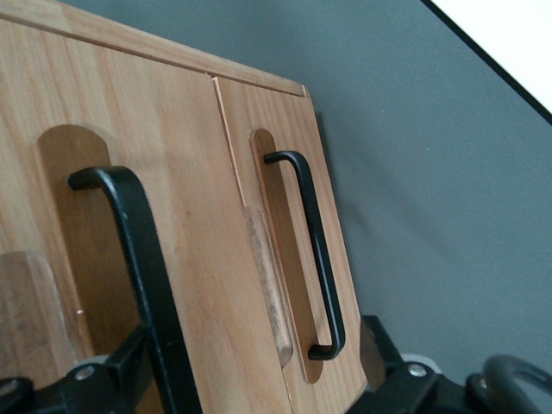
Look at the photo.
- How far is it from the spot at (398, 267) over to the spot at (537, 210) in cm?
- 13.5 centimeters
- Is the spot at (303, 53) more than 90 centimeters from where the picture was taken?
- No
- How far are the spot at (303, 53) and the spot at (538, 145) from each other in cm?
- 24.6 centimeters
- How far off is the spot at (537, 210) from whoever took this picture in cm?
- 28.5 centimeters
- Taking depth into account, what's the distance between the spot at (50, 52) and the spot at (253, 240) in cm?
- 15.3 centimeters
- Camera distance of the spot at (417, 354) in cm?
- 36.3 centimeters
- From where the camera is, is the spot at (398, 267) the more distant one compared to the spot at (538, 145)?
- Yes
